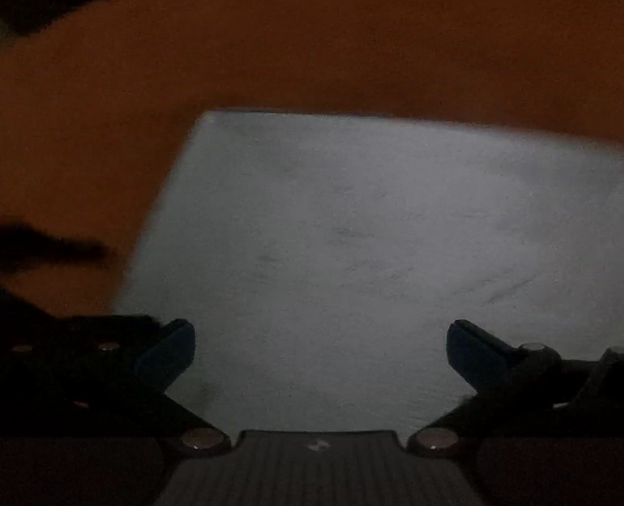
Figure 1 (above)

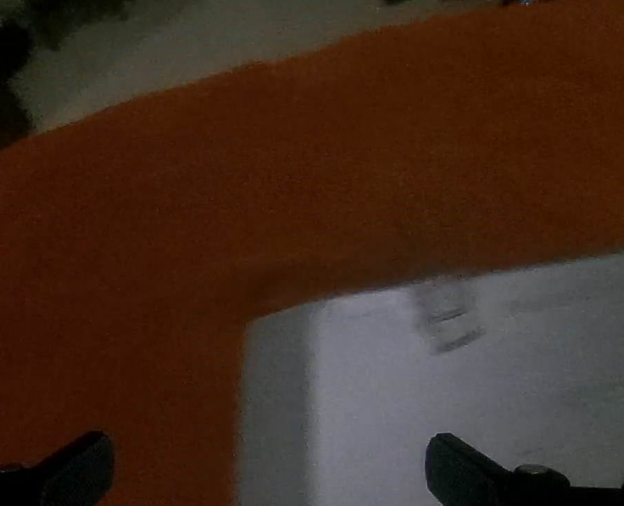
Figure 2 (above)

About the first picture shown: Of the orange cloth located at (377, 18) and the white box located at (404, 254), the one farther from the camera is the orange cloth.
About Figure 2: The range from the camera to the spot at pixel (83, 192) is 45.2 cm.
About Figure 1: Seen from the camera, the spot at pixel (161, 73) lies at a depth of 36.5 cm.
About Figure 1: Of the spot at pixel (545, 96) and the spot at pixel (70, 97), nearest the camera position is the spot at pixel (545, 96).
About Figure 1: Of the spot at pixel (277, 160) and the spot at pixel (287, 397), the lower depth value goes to the spot at pixel (287, 397).
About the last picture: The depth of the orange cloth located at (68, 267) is 39.4 cm.
